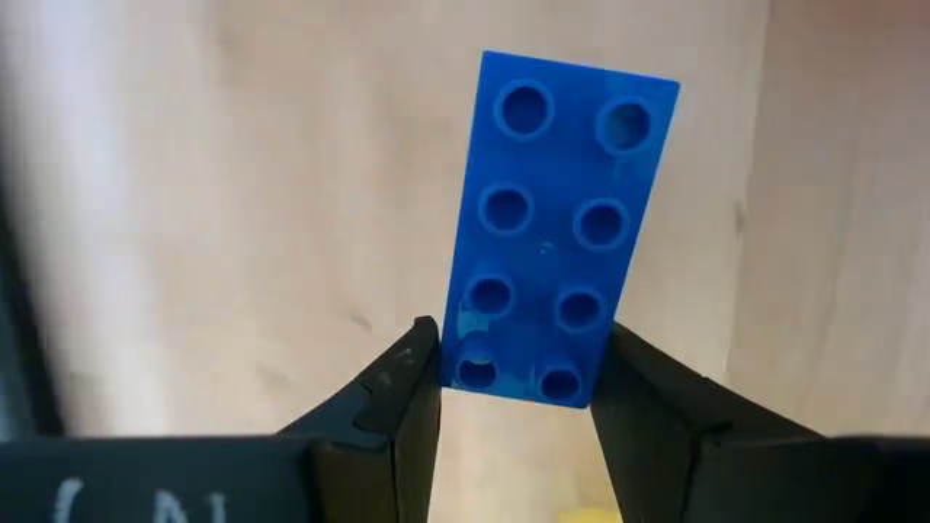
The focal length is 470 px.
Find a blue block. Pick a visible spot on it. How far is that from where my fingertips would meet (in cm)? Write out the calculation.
Where the fingertips would meet: pixel (512, 348), depth ≈ 11.0 cm
Blue block: pixel (570, 125), depth ≈ 7.7 cm
Ahead = object depth - fingertip depth = 7.7 - 11.0 = -3.3 cm
Right of the fingertips ≈ 0.6 cm
Down from the fingertips ≈ -4.2 cm
Total distance = sqrt(ahead^2 + right^2 + down^2) = sqrt((-3.3)^2 + 0.6^2 + (-4.2)^2) = 5.4 cm
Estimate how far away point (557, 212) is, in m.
0.082
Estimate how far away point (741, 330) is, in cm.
15.0
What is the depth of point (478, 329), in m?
0.091
